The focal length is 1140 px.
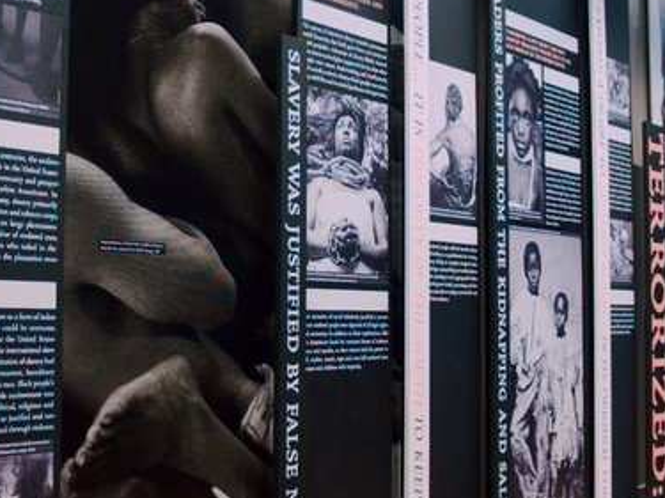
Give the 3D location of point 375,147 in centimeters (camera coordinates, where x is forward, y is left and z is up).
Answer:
(482, -18, 42)

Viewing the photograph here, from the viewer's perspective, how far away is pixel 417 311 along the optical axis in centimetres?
502

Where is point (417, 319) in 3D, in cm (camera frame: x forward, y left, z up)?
(502, -37, -31)

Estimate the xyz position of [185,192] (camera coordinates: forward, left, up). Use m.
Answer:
(3.95, 0.51, 0.20)

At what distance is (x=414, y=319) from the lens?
5.00 m

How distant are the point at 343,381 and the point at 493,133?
1.70 m

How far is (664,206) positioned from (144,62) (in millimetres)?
4375

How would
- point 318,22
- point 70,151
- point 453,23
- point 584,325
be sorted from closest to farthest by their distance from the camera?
1. point 70,151
2. point 318,22
3. point 453,23
4. point 584,325

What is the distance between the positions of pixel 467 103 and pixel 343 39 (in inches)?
41.7

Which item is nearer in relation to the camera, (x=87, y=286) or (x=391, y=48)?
(x=87, y=286)

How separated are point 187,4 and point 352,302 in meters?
1.39

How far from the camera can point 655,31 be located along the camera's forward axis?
25.3 ft

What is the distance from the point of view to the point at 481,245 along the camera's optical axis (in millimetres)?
5646

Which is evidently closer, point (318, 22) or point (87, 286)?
point (87, 286)

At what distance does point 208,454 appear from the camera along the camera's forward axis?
401 centimetres

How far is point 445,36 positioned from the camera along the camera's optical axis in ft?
17.7

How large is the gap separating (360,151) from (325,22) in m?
0.55

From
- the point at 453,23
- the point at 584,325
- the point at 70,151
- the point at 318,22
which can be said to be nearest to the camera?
the point at 70,151

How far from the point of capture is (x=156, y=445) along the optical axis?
3.79m

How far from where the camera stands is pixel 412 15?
5.12 meters

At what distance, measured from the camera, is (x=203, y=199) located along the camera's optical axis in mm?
4028

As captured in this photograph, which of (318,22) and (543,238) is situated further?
(543,238)

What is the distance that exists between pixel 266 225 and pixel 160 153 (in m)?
0.63
